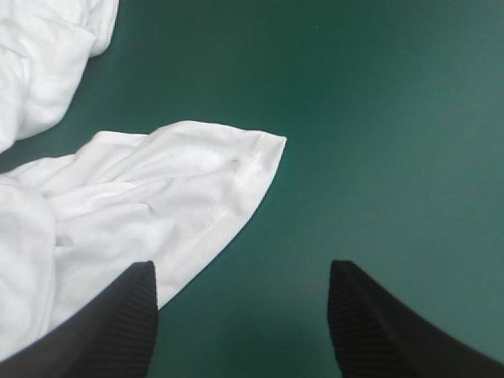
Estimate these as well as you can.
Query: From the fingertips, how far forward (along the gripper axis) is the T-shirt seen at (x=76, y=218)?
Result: approximately 133 millimetres
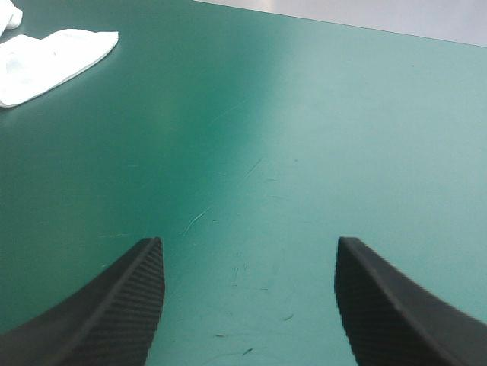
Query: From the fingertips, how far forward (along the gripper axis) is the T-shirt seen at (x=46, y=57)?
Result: approximately 371 millimetres
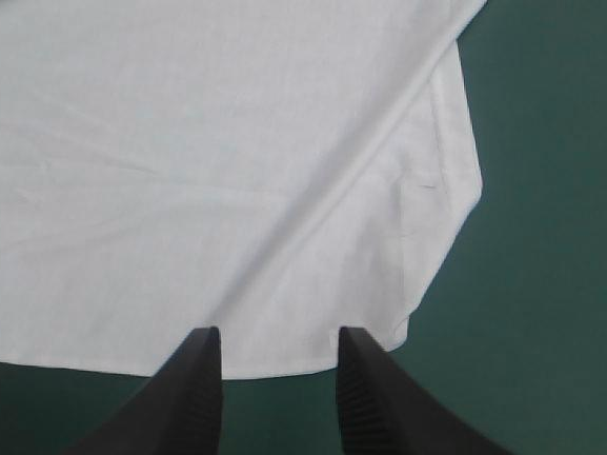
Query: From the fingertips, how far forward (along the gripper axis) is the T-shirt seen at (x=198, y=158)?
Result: approximately 256 millimetres
